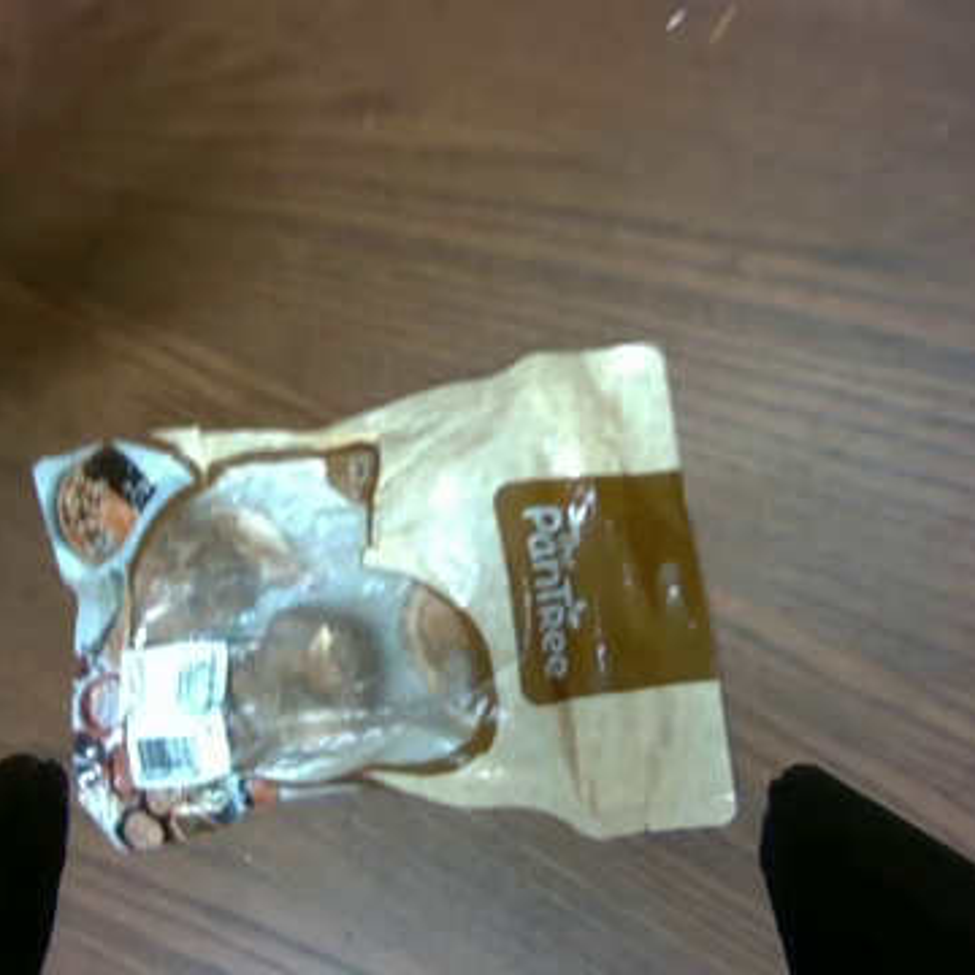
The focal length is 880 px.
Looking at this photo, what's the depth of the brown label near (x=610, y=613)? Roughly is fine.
I'd say 11 inches.
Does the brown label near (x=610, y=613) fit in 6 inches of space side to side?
Yes.
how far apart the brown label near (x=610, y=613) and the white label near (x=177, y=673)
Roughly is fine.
Approximately 6 inches.
